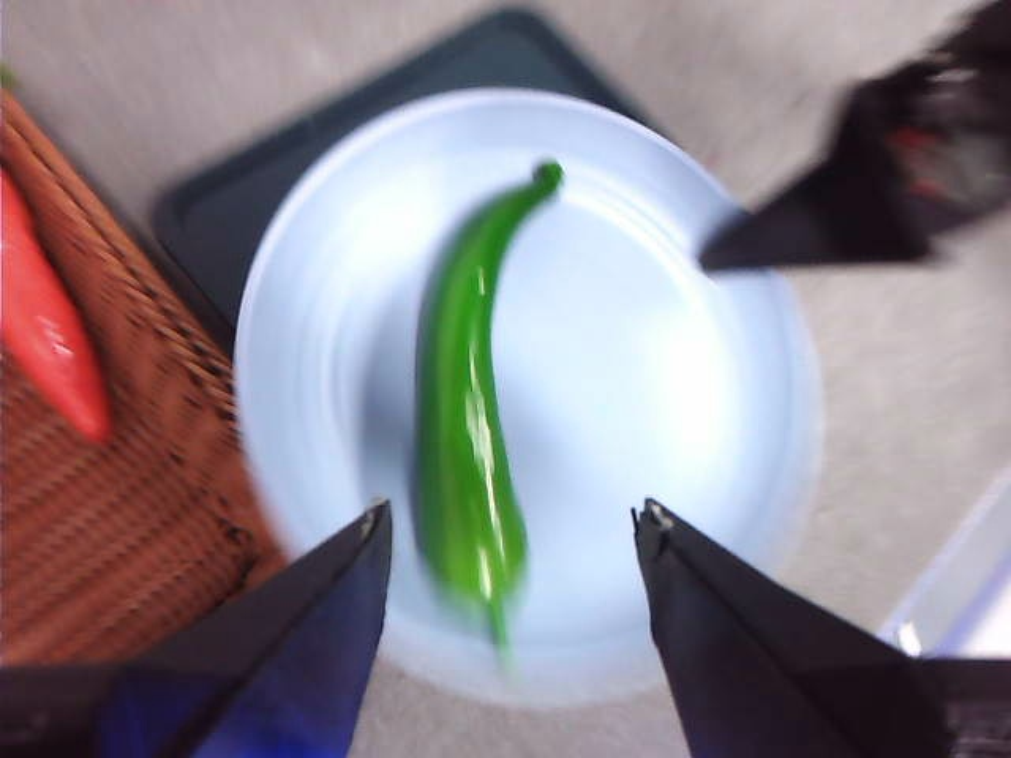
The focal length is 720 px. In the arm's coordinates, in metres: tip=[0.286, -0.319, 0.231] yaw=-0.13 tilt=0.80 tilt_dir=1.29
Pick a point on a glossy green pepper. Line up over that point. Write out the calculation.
Glossy green pepper: pixel (471, 536)
Going straight down, the gripper lands at: (447, 635)
Offset right in the image ≈ 0.000 m
Offset up in the image ≈ 0.018 m
Image right, in the arm's axes = (cos(yaw), sin(yaw)) = (cos(-0.13), sin(-0.13)) = (0.992, -0.130)
Image up, in the arm's axes = (-sin(yaw), cos(yaw)) = (0.130, 0.992)
Move = offset right * image right + offset up * image up = 0.000 * (0.992, -0.130) + 0.018 * (0.130, 0.992) = (0.002, 0.018) m
Target = tip + move = (0.286, -0.319) + (0.002, 0.018) = (0.288, -0.301) m
Length of the move = sqrt(0.002^2 + 0.018^2) = 0.018 m
Lined up to begin with (within 0.02 m)? 0.018 < 0.02, so yes
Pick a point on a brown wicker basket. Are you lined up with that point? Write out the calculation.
Brown wicker basket: pixel (128, 536)
Going straight down, the gripper lands at: (447, 635)
Offset right in the image ≈ -0.137 m
Offset up in the image ≈ 0.038 m
Image right, in the arm's axes = (cos(yaw), sin(yaw)) = (cos(-0.13), sin(-0.13)) = (0.992, -0.130)
Image up, in the arm's axes = (-sin(yaw), cos(yaw)) = (0.130, 0.992)
Move = offset right * image right + offset up * image up = -0.137 * (0.992, -0.130) + 0.038 * (0.130, 0.992) = (-0.131, 0.056) m
Target = tip + move = (0.286, -0.319) + (-0.131, 0.056) = (0.155, -0.263) m
Length of the move = sqrt((-0.131)^2 + 0.056^2) = 0.142 m
Lined up (within 0.02 m)? 0.142 >= 0.02, so no
